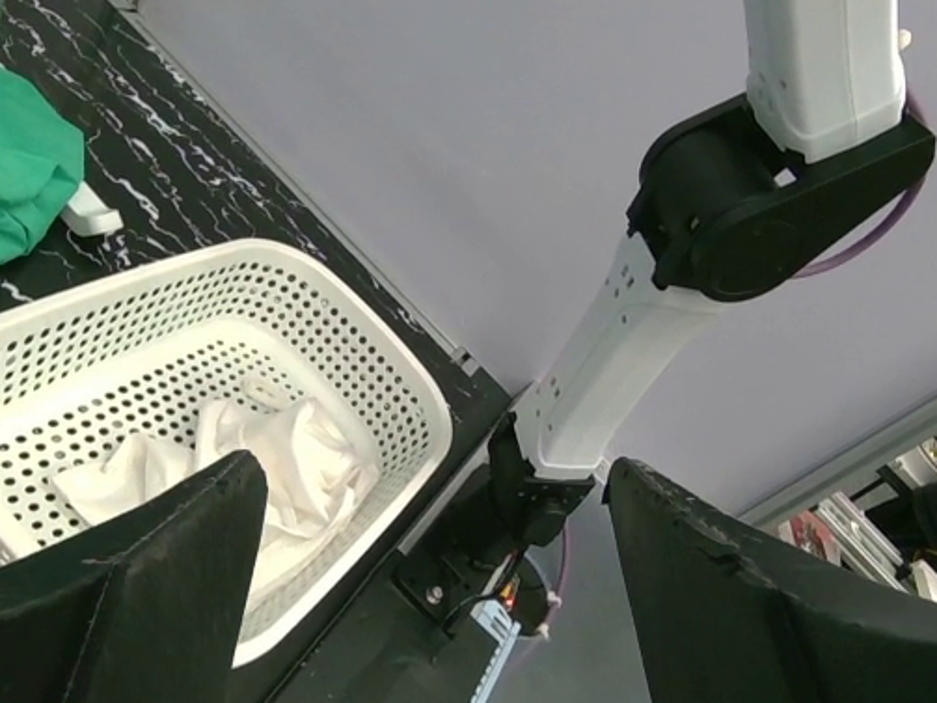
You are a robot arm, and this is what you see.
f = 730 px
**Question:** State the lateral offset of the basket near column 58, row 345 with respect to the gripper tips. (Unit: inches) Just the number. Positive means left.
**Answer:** 10

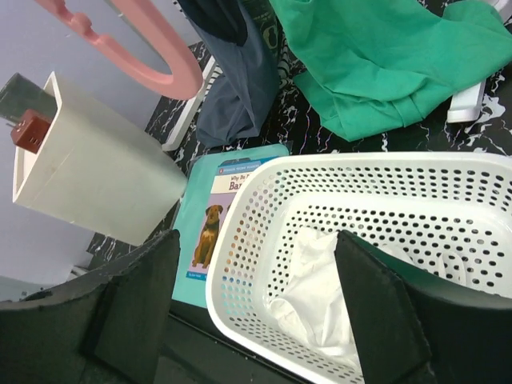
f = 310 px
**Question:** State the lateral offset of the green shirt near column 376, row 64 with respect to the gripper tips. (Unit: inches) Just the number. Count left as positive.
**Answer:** -7

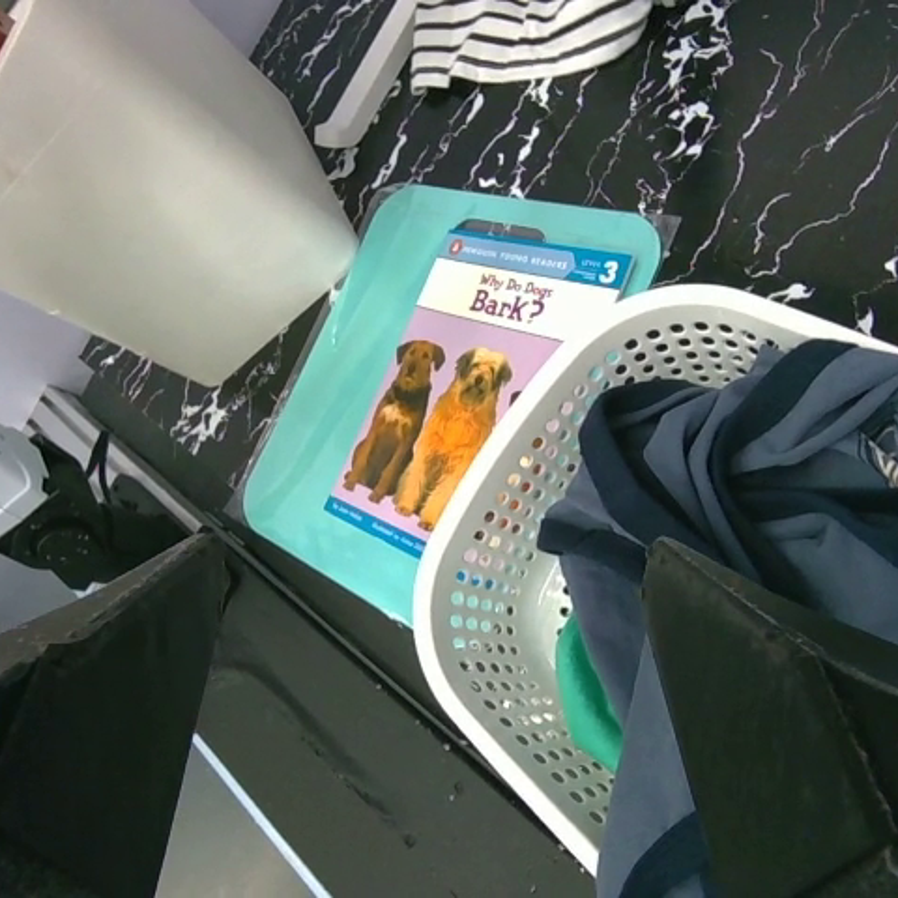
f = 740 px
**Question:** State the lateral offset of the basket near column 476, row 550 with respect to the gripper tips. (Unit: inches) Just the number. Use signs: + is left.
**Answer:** -1

